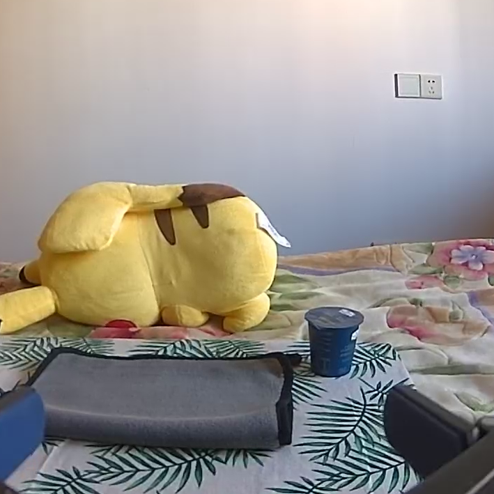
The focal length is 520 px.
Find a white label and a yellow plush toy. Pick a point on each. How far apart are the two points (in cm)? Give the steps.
White label: pixel (266, 226), depth ≈ 79.5 cm
Yellow plush toy: pixel (177, 254), depth ≈ 78.3 cm
Difference across the image ≈ 14.4 cm
Depth difference = 79.5 − 78.3 = 1.2 cm
Total distance = √(difference across the image² + depth difference²) = √(14.4² + 1.2²) = 14.4 cm
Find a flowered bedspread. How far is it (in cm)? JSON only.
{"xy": [463, 313], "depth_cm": 75.9}
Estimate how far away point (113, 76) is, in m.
1.717
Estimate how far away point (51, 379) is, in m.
0.564
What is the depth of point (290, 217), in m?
1.788
